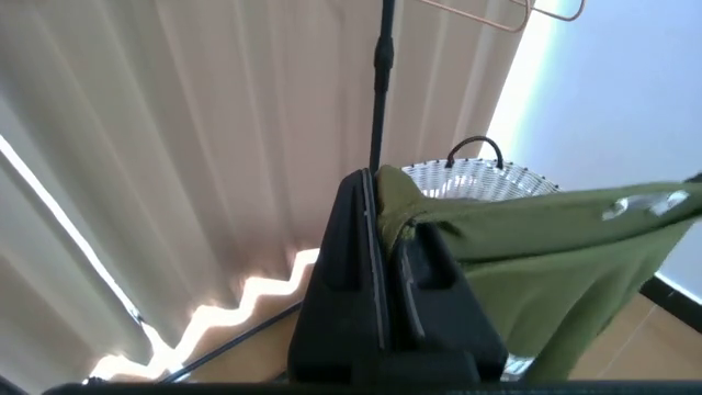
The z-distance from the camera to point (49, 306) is 768 millimeters.
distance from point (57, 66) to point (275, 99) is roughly 376 millimeters
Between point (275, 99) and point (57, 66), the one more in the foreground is point (57, 66).
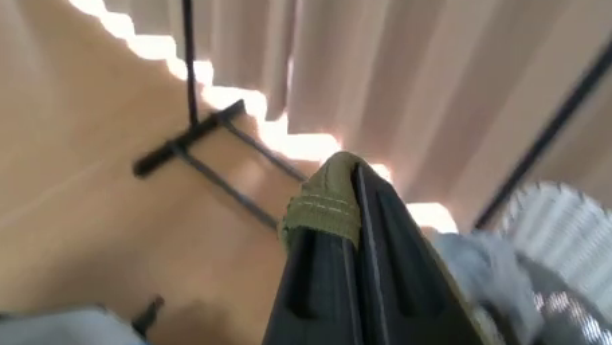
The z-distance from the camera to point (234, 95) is 1213 millimeters.
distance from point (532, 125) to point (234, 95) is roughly 748 millimeters
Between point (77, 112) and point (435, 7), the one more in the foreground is point (435, 7).
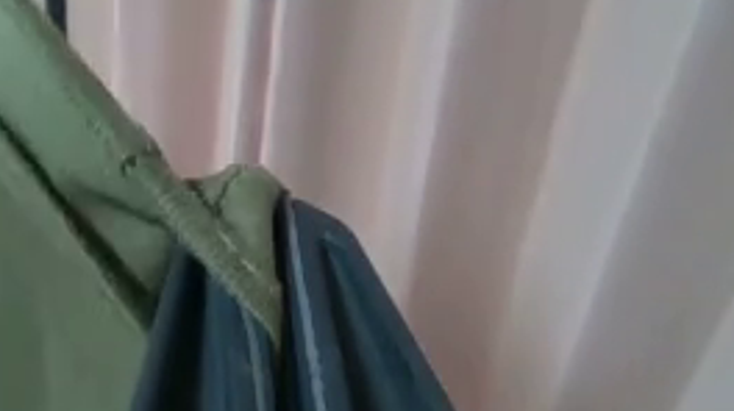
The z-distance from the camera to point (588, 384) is 958 millimeters.
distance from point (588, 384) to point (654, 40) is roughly 365 millimeters
